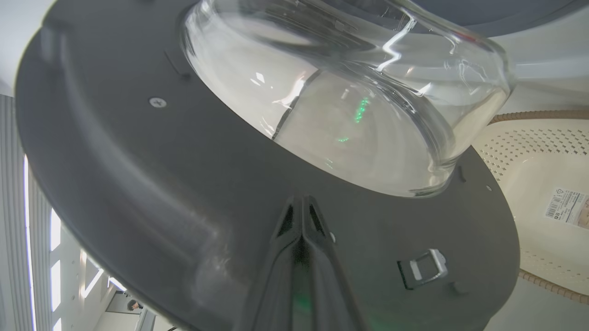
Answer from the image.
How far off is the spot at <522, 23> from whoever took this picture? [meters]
It's about 0.233 m away.
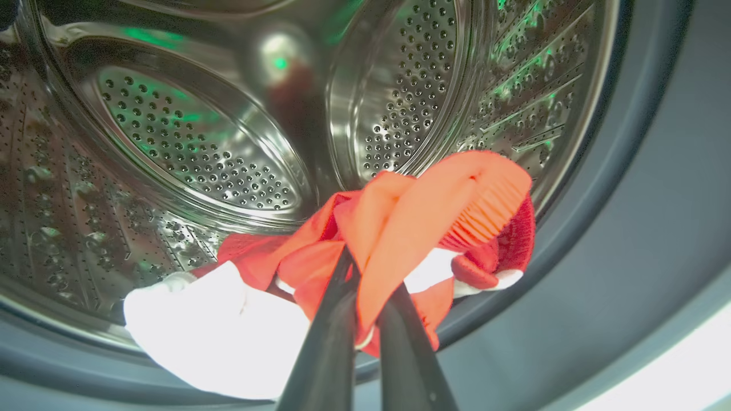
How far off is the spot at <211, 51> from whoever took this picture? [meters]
It's about 0.312 m away.
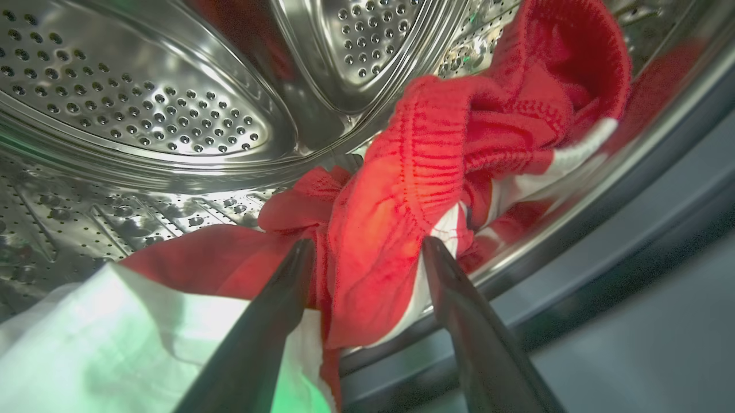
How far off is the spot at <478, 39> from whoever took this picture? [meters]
It's about 0.306 m away.
